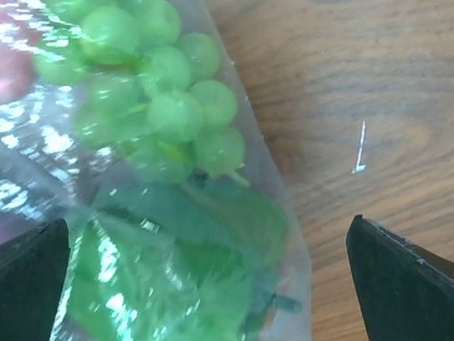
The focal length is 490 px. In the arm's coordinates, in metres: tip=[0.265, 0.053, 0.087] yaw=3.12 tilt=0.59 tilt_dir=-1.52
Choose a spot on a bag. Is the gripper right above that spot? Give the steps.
Bag: pixel (18, 66)
Spot straight below the gripper: (211, 201)
Offset right in the picture ≈ -0.059 m
Offset up in the picture ≈ 0.048 m
Picture right, in the arm's axes = (cos(yaw), sin(yaw)) = (cos(3.12), sin(3.12)) = (-1.000, 0.022)
Picture up, in the arm's axes = (-sin(yaw), cos(yaw)) = (-0.022, -1.000)
Move = offset right × picture right + offset up × picture up = -0.059 × (-1.000, 0.022) + 0.048 × (-0.022, -1.000) = (0.058, -0.049) m
Goal = tip + move = (0.265, 0.053) + (0.058, -0.049) = (0.323, 0.004) m
Distance to move = √(0.058² + (-0.049)²) = 0.076 m
Lined up (within 0.02 m)? 0.076 ≥ 0.02, so no
